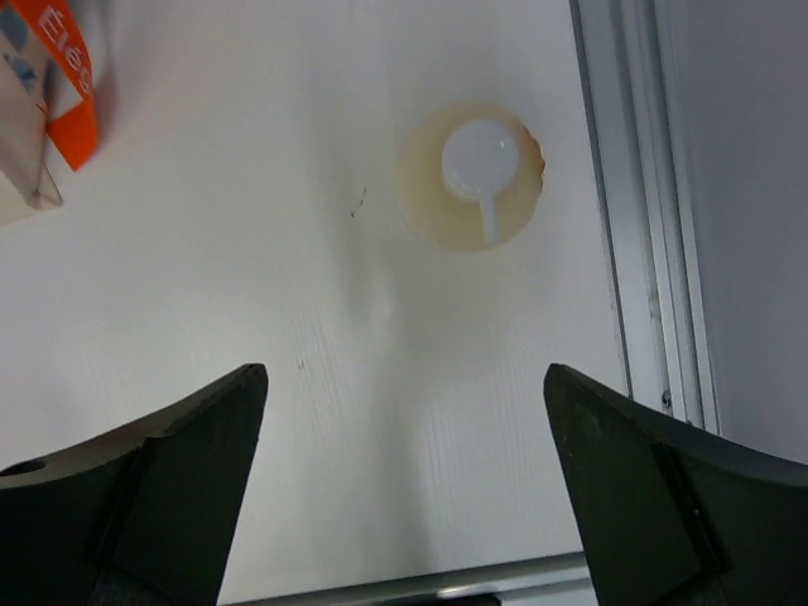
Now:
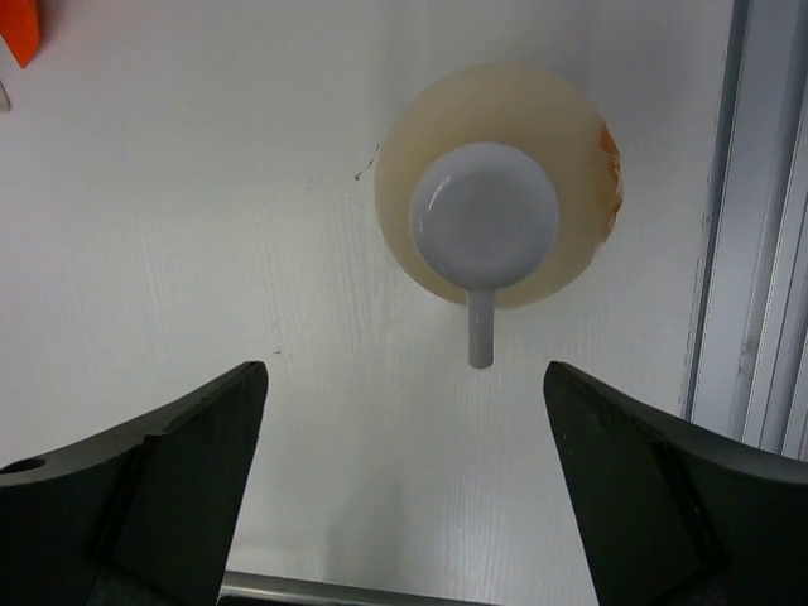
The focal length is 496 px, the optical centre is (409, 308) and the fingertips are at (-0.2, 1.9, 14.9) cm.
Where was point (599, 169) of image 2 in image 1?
[529, 144]
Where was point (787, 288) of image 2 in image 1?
[664, 251]
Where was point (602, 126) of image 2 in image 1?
[523, 126]
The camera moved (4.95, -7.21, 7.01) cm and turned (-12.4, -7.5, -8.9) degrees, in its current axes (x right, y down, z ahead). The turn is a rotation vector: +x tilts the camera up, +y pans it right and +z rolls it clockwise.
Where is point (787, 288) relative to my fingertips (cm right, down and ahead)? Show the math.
Same point in image 1: (664, 251)
Lens distortion: small
Without the rotation = (664, 251) rotated by (12.4, 7.5, 8.9) degrees = (782, 180)
Parallax in y = 180 - 288 = -108 px
Pixels from centre = 180 - 308 = -128 px
Depth = (focal length * move down - pixels from centre * move ahead) / parallax = (496 * (-7.21) - (-128) * 7.01) / (-108) = (-3576.16 - (-897.28)) / (-108) = -2678.88 / (-108) = 24.8 cm
Right of the camera: about 19.2 cm
Down from the camera: about -1.0 cm
Offset = (right, down, depth) - fingertips = (19.2, -1.0, 24.8) - (-0.2, 1.9, 14.9) = (19.4, -2.9, 9.9) cm
Would closing now pinch that exact spot? no
